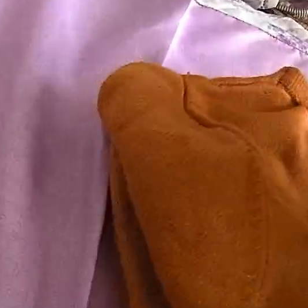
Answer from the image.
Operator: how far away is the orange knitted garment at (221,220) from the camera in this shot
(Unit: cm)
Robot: It's about 11.2 cm away.
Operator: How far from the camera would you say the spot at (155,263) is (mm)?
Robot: Roughly 108 mm from the viewpoint.
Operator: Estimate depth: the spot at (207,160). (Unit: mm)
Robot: The depth is 121 mm.
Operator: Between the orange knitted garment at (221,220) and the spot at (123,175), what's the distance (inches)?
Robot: About 1.6 in, straight-line.
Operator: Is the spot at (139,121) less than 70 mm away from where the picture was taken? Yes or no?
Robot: No.
